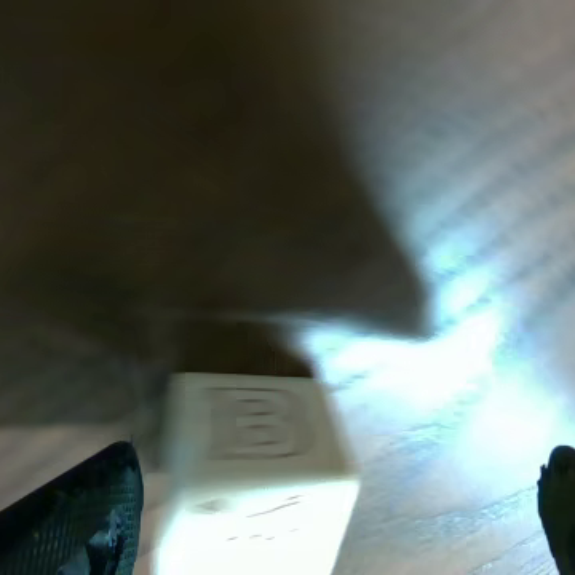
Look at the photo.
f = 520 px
How far are the tips of the gripper jaws from the block? Answer in a sentence. -> It measures 17 mm.
